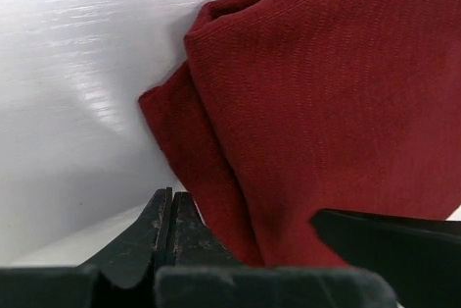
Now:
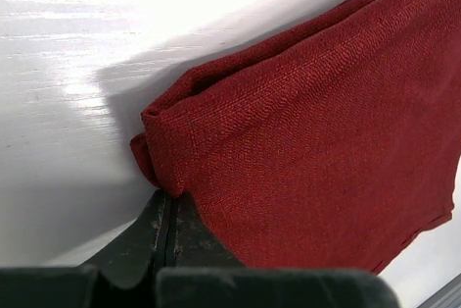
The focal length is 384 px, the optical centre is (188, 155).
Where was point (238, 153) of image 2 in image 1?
moved
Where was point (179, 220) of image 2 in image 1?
on the gripper
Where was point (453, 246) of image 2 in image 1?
out of view
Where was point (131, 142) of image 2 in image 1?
moved
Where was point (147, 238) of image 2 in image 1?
on the gripper
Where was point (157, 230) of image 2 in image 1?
on the gripper
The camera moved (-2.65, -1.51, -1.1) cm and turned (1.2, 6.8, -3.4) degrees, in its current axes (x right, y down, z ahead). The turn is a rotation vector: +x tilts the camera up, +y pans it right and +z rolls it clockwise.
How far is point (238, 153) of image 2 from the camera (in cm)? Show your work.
Same point in image 1: it moved, so can't triangulate
Depth by eye ≈ 14.6 cm
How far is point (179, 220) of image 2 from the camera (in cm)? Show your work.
Same point in image 1: it moves with the camera, so can't triangulate
Depth by eye ≈ 10.9 cm
